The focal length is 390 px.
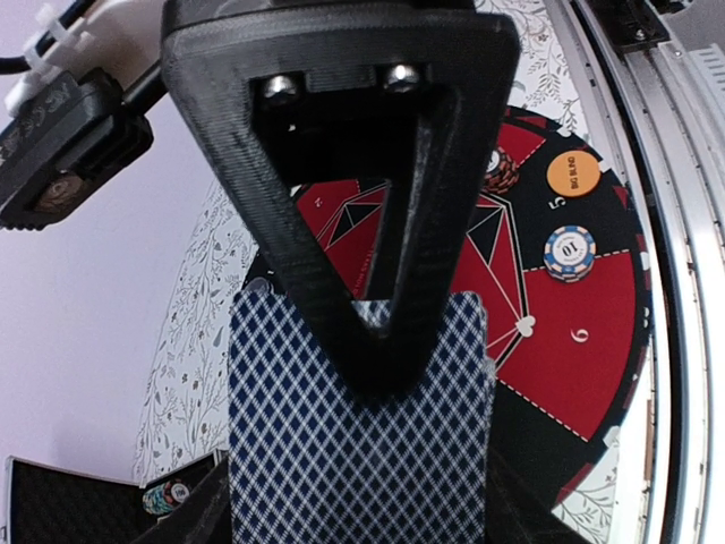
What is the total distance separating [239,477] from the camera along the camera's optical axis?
0.072 metres

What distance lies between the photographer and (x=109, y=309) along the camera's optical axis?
580mm

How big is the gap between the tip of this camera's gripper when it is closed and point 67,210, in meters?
0.120

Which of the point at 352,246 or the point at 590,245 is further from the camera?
the point at 352,246

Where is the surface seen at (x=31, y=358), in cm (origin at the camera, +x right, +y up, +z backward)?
(-52.6, -14.6, -45.1)

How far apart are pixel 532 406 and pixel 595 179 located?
7.44 inches

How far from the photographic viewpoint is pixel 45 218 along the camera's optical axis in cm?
9.4

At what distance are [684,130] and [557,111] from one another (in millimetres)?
130

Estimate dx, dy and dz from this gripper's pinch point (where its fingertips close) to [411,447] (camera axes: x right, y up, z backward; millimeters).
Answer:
(10, 15, 20)

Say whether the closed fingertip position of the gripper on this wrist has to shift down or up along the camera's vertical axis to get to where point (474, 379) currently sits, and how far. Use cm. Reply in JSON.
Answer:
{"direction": "up", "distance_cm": 2.8}

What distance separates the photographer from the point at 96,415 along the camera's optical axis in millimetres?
526

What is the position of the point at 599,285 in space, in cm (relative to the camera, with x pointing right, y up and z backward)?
(17.7, -1.3, -24.8)

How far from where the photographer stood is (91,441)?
1.657 ft

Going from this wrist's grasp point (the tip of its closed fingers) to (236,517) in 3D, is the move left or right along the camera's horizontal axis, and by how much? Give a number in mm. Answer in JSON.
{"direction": "left", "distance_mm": 27}

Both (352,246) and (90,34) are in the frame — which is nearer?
(90,34)

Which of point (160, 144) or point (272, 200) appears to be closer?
point (272, 200)

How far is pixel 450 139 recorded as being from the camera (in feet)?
0.220

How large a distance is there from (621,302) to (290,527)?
0.859 feet

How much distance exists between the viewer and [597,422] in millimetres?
211

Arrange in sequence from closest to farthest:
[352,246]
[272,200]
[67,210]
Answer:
1. [272,200]
2. [67,210]
3. [352,246]

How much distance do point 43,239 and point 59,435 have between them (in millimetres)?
327

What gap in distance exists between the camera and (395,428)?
74 millimetres

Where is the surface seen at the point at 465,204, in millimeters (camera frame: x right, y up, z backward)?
(20, 12, -71)

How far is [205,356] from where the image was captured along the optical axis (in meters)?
0.525

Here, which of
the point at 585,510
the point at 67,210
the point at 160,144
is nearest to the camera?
the point at 67,210

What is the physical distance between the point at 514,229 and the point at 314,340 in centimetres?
27.8

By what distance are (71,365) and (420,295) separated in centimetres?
67.6
